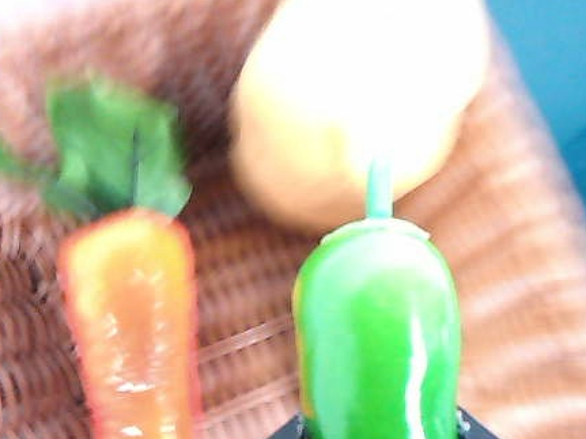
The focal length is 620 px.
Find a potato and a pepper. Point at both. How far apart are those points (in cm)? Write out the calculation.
Potato: pixel (352, 90), depth ≈ 17.8 cm
Pepper: pixel (380, 385), depth ≈ 10.1 cm
Difference across the image ≈ 7.5 cm
Depth difference = 17.8 − 10.1 = 7.7 cm
Total distance = √(difference across the image² + depth difference²) = √(7.5² + 7.7²) = 10.7 cm
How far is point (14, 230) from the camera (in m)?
0.229
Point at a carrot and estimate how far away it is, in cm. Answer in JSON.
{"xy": [135, 349], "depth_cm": 20.0}
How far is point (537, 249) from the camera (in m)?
0.203
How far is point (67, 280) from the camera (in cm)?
19.9
